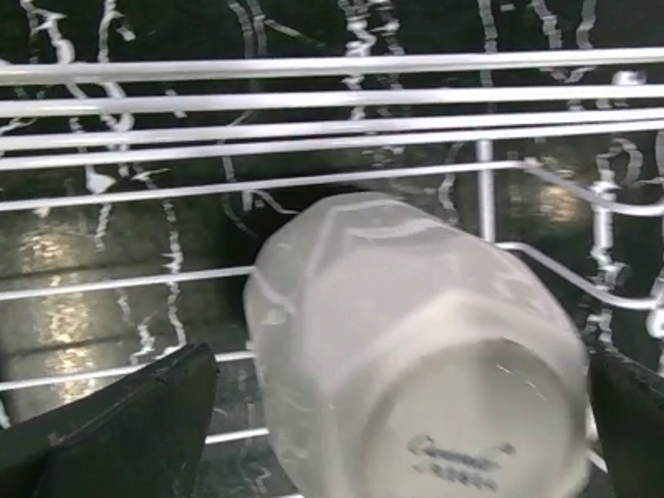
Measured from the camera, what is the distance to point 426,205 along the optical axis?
0.261 meters

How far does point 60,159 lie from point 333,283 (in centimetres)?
14.2

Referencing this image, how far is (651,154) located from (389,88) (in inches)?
4.81

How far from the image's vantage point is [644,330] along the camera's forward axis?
283 mm

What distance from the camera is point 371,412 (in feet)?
0.391

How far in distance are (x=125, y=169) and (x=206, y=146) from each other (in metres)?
0.030

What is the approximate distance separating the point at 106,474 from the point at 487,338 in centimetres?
6.8

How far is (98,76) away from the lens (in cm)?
23.9

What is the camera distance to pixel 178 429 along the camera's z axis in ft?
0.422

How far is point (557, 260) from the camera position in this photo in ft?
0.894

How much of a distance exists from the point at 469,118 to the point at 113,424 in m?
0.198

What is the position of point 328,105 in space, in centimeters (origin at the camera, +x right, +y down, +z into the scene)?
(-0.1, -5.5, 25.1)

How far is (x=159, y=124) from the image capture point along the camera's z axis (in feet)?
0.798

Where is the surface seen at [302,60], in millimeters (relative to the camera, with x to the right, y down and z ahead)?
(-10, -70, 248)

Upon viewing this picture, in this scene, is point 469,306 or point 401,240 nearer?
point 469,306

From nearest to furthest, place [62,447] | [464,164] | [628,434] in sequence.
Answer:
1. [62,447]
2. [628,434]
3. [464,164]

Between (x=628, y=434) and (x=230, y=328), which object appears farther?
(x=230, y=328)

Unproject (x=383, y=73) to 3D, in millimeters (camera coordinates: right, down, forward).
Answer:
(20, -68, 253)

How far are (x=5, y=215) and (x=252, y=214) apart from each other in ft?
0.275

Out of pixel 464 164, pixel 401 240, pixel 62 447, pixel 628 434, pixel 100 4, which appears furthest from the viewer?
pixel 464 164

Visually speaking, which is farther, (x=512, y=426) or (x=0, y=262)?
(x=0, y=262)

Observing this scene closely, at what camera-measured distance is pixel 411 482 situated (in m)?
0.126

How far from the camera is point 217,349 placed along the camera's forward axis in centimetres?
25.6
